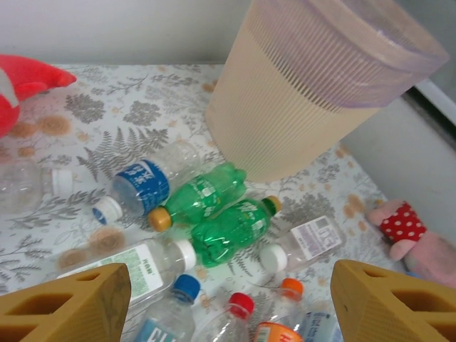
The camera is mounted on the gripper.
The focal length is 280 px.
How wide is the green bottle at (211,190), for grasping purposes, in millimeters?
56 millimeters.
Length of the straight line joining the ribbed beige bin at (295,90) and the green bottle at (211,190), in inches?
6.7 inches.
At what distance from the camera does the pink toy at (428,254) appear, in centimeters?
52.3 centimeters.
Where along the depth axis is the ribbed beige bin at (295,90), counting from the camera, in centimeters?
35.9 centimeters.
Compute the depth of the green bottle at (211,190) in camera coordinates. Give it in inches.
15.1 inches.
